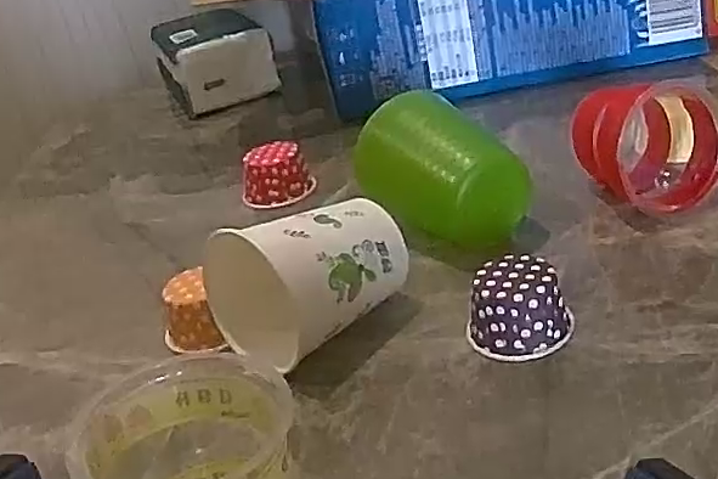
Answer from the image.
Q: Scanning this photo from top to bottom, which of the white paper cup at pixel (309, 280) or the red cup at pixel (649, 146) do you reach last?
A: The white paper cup
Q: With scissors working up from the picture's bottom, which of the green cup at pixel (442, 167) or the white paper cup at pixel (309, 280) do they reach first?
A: The white paper cup
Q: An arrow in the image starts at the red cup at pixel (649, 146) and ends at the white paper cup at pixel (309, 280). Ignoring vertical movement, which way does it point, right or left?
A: Left
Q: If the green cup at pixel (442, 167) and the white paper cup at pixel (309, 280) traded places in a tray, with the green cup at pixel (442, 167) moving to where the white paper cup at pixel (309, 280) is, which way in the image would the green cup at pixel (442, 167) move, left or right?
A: Left
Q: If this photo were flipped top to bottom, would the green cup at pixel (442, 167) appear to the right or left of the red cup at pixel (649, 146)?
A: Left
